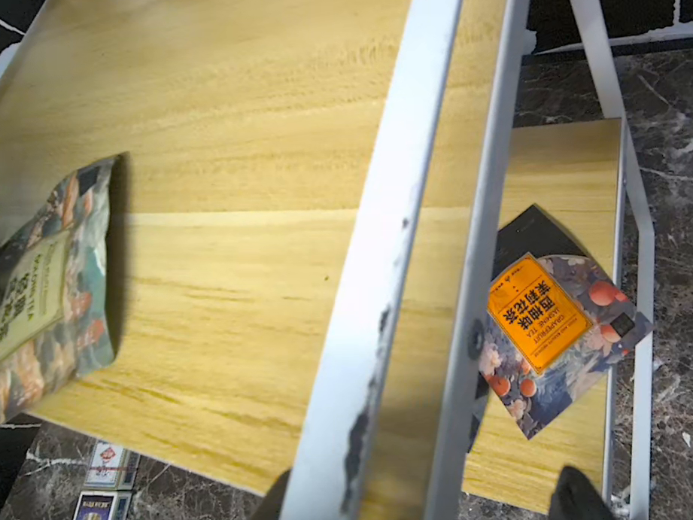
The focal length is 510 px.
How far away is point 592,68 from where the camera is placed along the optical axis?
9.39 inches

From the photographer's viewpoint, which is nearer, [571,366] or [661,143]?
[571,366]

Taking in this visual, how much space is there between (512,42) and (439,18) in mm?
31

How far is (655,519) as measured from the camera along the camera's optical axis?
0.335m

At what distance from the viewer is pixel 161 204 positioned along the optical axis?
0.169m

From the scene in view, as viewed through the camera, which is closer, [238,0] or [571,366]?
[238,0]

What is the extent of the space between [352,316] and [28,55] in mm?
289

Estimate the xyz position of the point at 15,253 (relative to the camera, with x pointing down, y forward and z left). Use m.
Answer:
(-0.004, 0.197, 0.113)

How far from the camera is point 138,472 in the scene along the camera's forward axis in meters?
0.622

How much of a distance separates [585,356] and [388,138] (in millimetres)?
194

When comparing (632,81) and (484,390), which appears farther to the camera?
(632,81)

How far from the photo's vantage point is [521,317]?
25.5 centimetres

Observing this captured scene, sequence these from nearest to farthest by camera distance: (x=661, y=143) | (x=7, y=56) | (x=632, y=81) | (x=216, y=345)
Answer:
(x=216, y=345) < (x=661, y=143) < (x=632, y=81) < (x=7, y=56)

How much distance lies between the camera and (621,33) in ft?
1.540

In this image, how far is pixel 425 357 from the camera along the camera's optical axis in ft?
0.330

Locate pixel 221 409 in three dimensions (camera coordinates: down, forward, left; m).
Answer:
(0.031, 0.126, 0.027)

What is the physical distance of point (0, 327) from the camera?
0.185 m

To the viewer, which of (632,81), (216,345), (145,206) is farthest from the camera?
(632,81)

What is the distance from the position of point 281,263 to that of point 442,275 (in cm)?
4.5

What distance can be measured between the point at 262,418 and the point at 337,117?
73mm

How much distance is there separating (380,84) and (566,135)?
0.642 ft

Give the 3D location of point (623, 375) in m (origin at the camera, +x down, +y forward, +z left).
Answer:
(0.082, 0.369, -0.212)

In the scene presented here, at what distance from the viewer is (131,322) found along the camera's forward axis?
156 mm
